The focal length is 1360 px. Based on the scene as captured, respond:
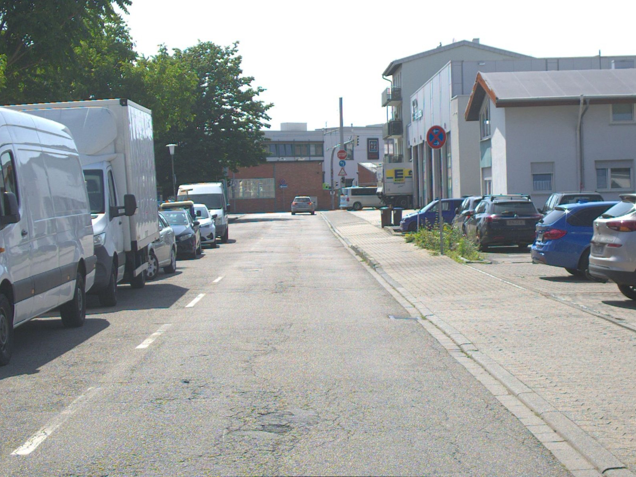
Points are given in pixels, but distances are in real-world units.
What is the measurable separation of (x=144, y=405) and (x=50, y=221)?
4.63 metres

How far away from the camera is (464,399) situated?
11288mm

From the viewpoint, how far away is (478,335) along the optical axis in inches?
639

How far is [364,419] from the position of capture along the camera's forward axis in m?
10.3

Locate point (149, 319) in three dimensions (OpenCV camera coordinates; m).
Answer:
(-2.36, 1.13, 19.08)

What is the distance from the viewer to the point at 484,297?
2160 centimetres

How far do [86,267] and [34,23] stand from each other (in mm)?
19723

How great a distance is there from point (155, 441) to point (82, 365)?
4909 millimetres

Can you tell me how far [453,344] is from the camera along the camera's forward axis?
15.5m

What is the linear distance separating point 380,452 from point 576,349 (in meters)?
6.05

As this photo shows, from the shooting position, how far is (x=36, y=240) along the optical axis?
14146 millimetres

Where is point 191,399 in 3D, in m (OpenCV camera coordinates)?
(-1.06, 1.33, 11.38)

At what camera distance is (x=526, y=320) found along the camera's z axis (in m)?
17.8

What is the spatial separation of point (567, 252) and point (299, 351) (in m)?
10.8

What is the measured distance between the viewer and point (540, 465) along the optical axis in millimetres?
8444

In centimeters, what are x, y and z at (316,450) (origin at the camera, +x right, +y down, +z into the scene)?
(-1, 141, 908)

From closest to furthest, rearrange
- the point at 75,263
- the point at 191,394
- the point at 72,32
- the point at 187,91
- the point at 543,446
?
the point at 543,446
the point at 191,394
the point at 75,263
the point at 72,32
the point at 187,91

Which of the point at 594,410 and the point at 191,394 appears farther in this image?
the point at 191,394

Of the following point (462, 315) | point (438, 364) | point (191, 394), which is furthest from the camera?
point (462, 315)

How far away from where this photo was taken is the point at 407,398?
11369mm

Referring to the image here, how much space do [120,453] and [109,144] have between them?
13.3 meters

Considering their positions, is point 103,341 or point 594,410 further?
point 103,341

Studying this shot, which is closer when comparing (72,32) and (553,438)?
(553,438)
